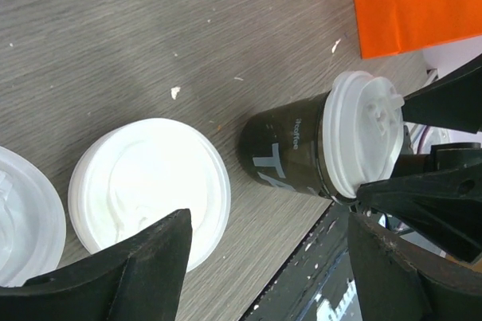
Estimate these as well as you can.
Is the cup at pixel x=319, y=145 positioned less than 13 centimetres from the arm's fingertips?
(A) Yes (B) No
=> A
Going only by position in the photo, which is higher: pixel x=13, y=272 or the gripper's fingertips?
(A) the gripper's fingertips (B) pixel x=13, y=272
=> A
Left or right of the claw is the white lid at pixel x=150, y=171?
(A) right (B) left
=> B
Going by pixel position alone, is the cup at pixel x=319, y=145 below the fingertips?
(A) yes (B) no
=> B
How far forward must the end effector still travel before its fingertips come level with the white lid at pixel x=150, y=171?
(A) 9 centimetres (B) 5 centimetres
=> B
